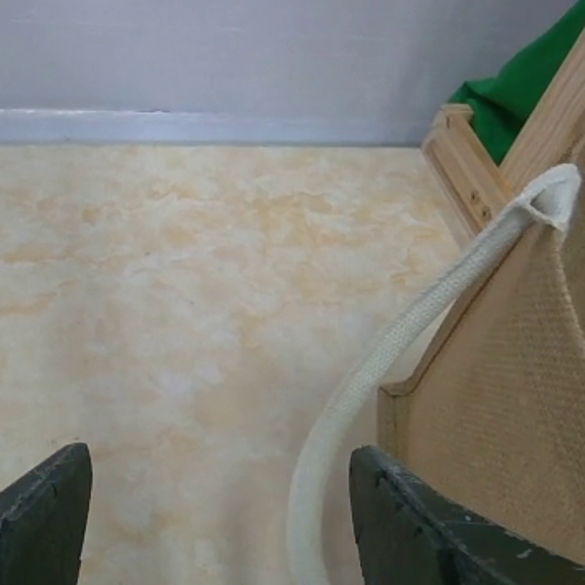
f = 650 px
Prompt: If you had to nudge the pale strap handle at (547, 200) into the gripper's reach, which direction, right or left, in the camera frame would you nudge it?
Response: left

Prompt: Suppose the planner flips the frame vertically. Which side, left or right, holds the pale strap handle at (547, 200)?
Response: right

